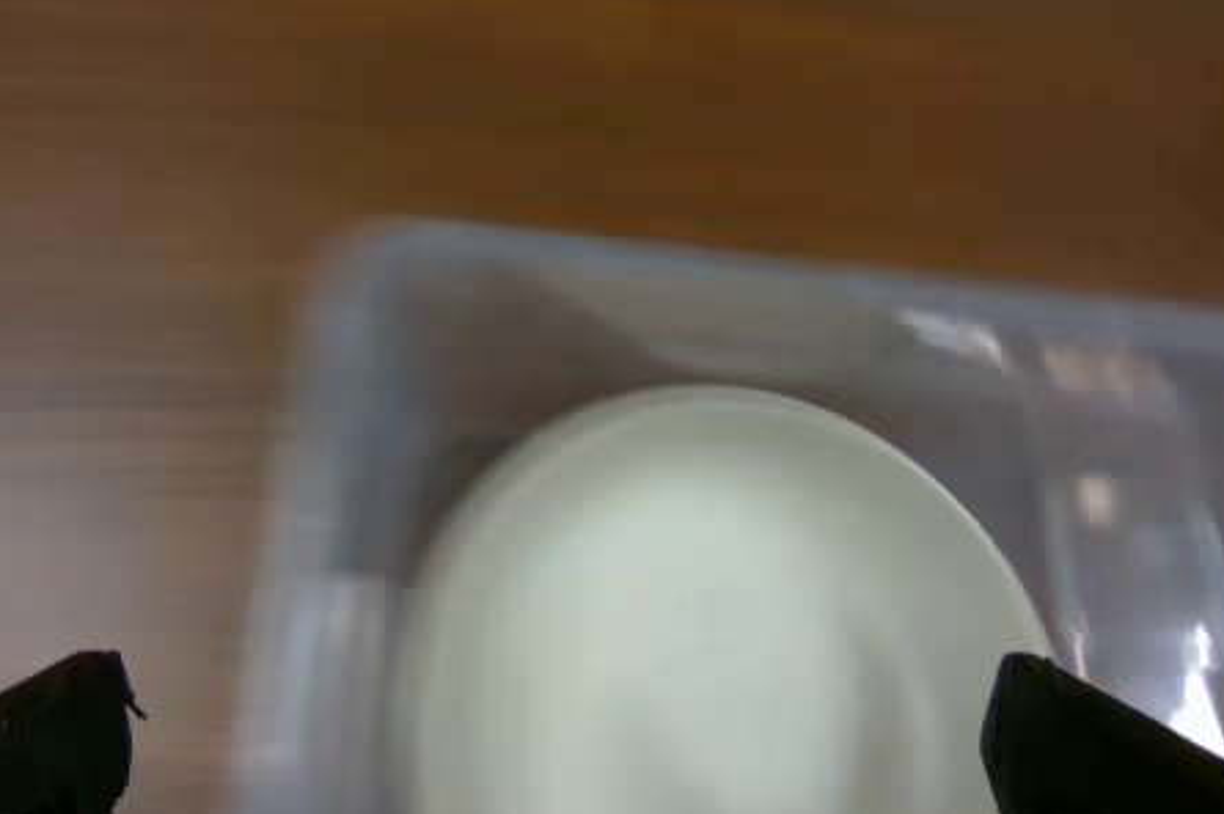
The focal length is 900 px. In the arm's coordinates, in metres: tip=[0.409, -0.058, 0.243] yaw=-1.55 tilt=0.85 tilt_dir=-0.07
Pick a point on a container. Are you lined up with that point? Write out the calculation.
Container: at (1181, 449)
Going straight down, the gripper lands at: (487, 727)
Error right in the image ≈ 0.310 m
Error up in the image ≈ 0.121 m
Image right, in the arm's axes = (cos(yaw), sin(yaw)) = (cos(-1.55), sin(-1.55)) = (0.021, -1.000)
Image up, in the arm's axes = (-sin(yaw), cos(yaw)) = (1.000, 0.021)
Move = error right · image right + error up · image up = 0.310 · (0.021, -1.000) + 0.121 · (1.000, 0.021) = (0.128, -0.307) m
New position = tip + move = (0.409, -0.058) + (0.128, -0.307) = (0.537, -0.365) m
Distance to move = √(0.128² + (-0.307)²) = 0.333 m
Lined up (within 0.02 m)? 0.333 ≥ 0.02, so no
